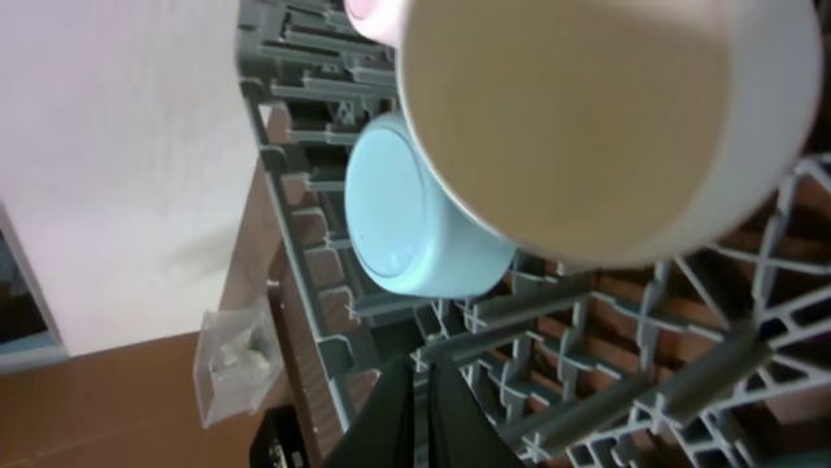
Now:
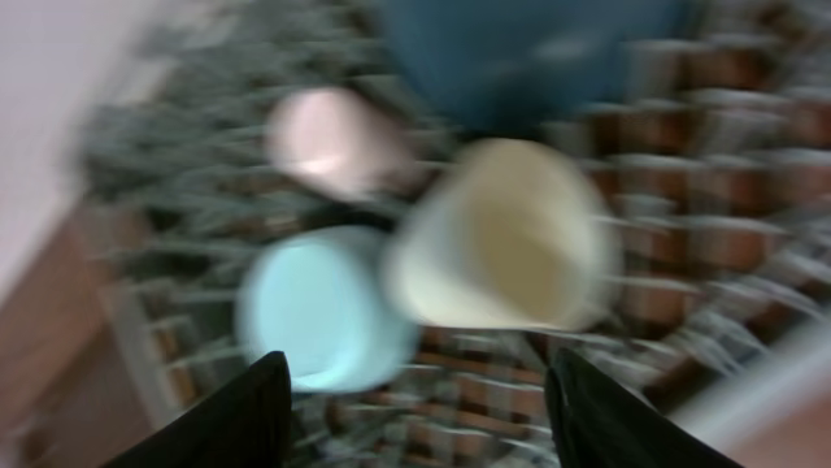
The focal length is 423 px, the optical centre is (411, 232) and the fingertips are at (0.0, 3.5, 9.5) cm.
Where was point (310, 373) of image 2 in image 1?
[392, 276]
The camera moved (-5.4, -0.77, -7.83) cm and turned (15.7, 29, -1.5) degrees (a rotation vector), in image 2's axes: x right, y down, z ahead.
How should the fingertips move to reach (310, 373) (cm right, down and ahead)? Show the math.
Match in image 1: (392, 276)
Lens distortion: small
Without the rotation = (392, 276) rotated by (-15.7, -29, 1.5) degrees = (134, 419)
Shift in x = 134 - 310 = -176 px
Pixels from centre = 134 - 411 = -277 px
Depth = (focal length * move right - pixels from centre * move ahead) / shift = (423 * (-5.4) - (-277) * (-7.83)) / (-176) = (-2284.2 - 2168.91) / (-176) = -4453.11 / (-176) = 25.3 cm
Right of the camera = (x - centre x) * depth / focal length = (310 - 411) * 25.3 / 423 = -6.0 cm
Down from the camera = (y - centre y) * depth / focal length = (373 - 232) * 25.3 / 423 = 8.4 cm
Offset = (right, down, depth) - fingertips = (-6.0, 8.4, 25.3) - (0.0, 3.5, 9.5) = (-6.0, 4.9, 15.8) cm
If I closed now, would that point be between the fingertips? no
